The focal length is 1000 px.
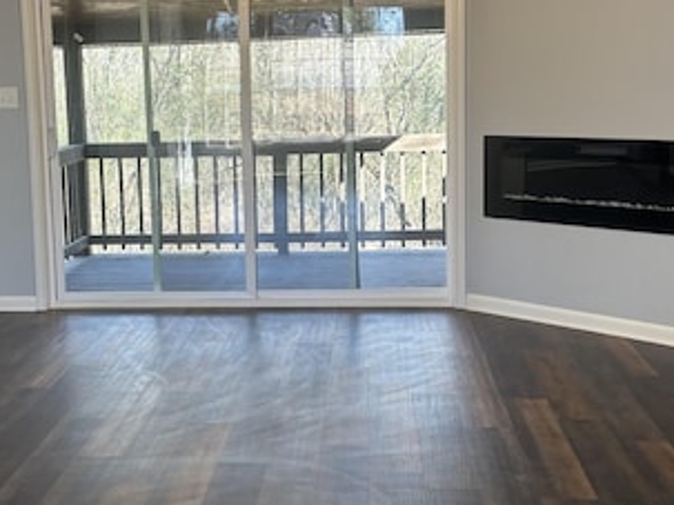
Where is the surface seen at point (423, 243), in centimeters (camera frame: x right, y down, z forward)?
(50, -5, 600)

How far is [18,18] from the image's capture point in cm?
545

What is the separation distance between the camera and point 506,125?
5.47 meters

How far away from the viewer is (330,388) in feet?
13.8

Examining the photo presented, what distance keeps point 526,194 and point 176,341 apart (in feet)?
6.56

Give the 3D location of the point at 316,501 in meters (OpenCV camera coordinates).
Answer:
(-0.07, 0.75, 3.05)

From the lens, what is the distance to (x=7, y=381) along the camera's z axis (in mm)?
4294

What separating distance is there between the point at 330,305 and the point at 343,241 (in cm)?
40

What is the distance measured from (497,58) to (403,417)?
7.83ft

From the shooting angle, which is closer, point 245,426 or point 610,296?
point 245,426

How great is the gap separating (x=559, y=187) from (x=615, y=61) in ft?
2.27

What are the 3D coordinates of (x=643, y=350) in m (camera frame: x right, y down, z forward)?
(1.40, 0.45, 4.85)

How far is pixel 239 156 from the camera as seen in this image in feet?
18.9

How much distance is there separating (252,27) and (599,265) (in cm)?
228

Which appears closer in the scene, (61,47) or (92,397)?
(92,397)

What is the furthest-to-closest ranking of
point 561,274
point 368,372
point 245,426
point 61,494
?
point 561,274 → point 368,372 → point 245,426 → point 61,494

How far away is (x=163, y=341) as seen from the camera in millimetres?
5005

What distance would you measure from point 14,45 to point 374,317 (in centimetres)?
255

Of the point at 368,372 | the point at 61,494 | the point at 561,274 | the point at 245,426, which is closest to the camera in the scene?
the point at 61,494

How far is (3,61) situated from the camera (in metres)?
5.48

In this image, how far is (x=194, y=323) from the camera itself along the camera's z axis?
5395 mm

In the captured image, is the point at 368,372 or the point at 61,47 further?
the point at 61,47

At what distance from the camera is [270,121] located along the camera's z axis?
226 inches
